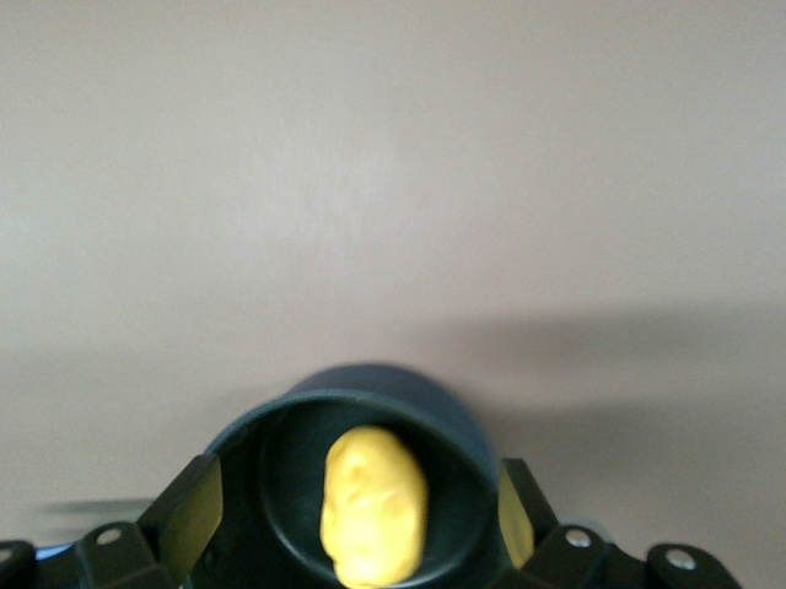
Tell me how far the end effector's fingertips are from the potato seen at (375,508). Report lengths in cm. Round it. Something like 9 cm.
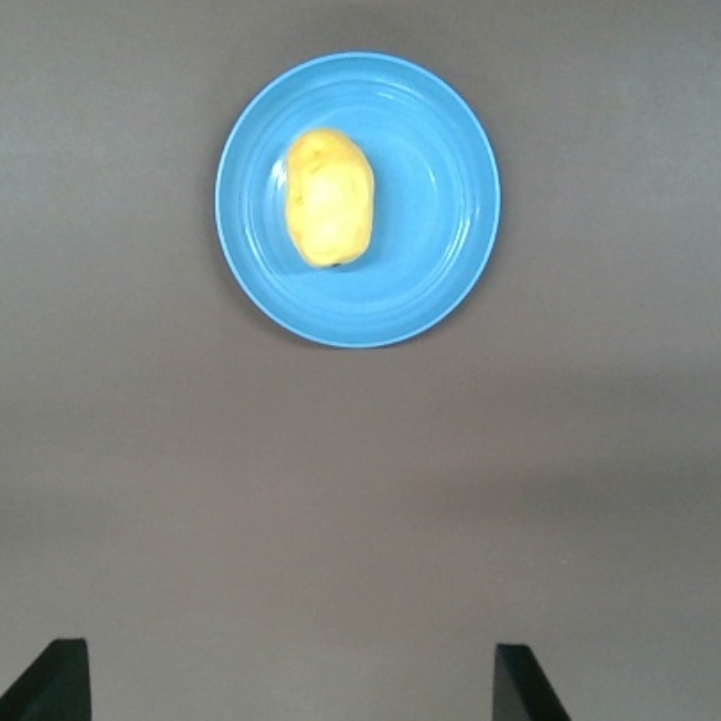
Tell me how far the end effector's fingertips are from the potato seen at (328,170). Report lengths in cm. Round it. Something like 36 cm.
